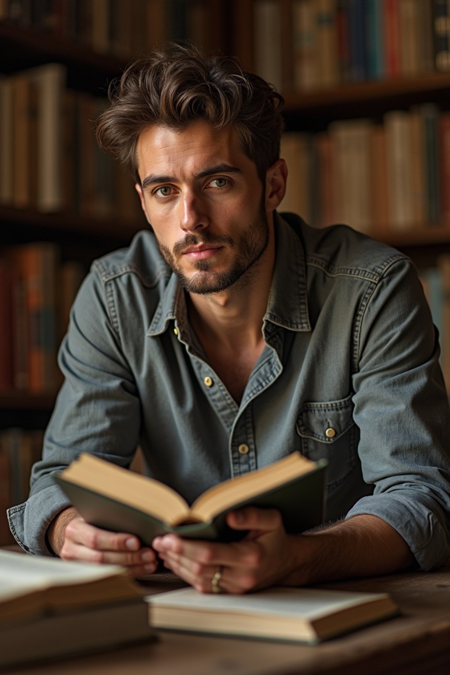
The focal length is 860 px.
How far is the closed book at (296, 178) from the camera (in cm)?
252.0
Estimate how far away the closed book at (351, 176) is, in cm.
245.1
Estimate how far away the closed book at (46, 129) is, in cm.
216.8
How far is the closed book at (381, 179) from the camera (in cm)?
243.8
